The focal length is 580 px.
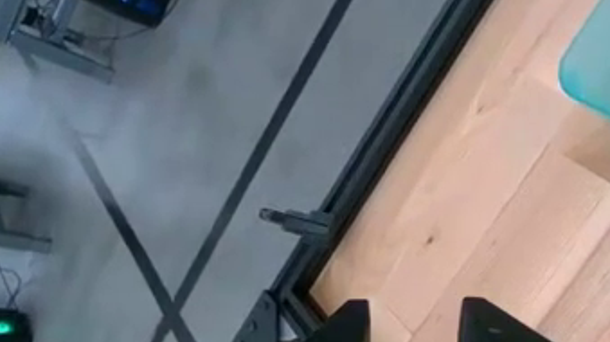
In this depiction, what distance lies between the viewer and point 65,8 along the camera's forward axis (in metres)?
3.003

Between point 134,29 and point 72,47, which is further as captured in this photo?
point 72,47

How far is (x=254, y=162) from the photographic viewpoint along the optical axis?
2065 millimetres

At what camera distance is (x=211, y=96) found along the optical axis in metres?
2.377

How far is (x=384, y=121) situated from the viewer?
42.3 centimetres

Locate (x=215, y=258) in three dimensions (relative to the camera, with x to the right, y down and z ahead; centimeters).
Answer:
(-31.7, 31.4, 209.6)

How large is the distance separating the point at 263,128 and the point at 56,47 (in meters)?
1.475

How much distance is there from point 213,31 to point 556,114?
228.0 cm

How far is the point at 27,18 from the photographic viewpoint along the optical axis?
3.148 metres

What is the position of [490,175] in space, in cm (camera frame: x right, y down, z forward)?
(11.9, 0.3, 36.6)

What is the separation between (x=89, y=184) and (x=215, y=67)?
108.1 cm

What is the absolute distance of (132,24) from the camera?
10.073 ft

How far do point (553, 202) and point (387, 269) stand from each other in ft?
0.416

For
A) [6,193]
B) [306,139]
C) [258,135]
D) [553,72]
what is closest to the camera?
[553,72]

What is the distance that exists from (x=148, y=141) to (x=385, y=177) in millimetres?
2381

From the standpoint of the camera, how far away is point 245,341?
462 mm

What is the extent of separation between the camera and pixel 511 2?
0.388m

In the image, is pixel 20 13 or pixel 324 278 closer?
pixel 324 278

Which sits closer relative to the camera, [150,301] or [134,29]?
[150,301]

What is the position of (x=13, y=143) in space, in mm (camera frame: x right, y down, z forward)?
(-1900, -170, 4034)

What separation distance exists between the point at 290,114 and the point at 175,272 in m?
0.787

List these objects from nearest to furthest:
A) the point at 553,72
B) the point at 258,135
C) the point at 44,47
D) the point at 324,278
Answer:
1. the point at 553,72
2. the point at 324,278
3. the point at 258,135
4. the point at 44,47

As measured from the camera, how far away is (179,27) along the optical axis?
272.7cm
